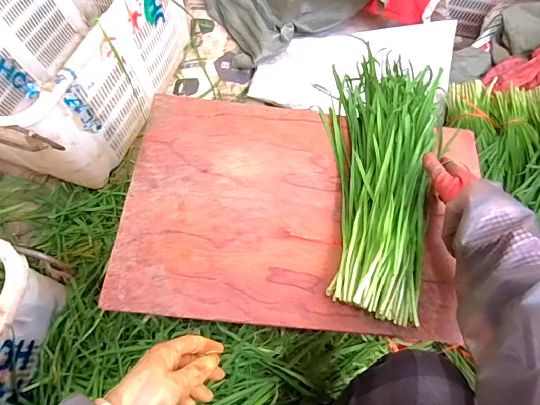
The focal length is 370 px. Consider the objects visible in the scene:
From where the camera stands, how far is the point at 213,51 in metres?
1.173

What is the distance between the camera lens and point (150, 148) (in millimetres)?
626

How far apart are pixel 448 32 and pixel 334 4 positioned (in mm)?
366

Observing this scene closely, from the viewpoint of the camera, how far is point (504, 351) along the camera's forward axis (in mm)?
361

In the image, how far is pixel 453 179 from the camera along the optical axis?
502 millimetres

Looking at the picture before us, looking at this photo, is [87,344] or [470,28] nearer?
[87,344]

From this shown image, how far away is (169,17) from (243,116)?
552 mm

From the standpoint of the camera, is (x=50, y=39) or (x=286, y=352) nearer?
(x=286, y=352)

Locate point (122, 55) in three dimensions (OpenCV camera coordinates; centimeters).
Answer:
(-34.8, -34.7, 86.8)

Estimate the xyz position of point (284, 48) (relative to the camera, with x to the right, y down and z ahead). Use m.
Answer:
(0.044, -0.486, 1.161)

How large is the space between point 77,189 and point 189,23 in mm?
646

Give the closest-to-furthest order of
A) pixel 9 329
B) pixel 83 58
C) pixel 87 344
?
1. pixel 9 329
2. pixel 87 344
3. pixel 83 58

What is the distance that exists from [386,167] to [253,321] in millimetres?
306

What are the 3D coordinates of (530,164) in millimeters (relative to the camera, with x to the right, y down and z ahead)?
(597, -87, 844)

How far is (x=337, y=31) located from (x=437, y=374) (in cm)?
115.3

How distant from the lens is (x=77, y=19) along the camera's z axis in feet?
4.017

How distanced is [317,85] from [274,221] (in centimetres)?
69.5

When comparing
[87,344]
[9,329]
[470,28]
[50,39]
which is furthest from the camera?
[470,28]

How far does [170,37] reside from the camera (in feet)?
3.479

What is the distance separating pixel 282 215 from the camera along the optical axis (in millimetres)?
590

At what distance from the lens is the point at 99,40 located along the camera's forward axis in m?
0.773

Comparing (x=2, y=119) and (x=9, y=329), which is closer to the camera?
(x=9, y=329)

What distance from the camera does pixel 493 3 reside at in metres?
1.181
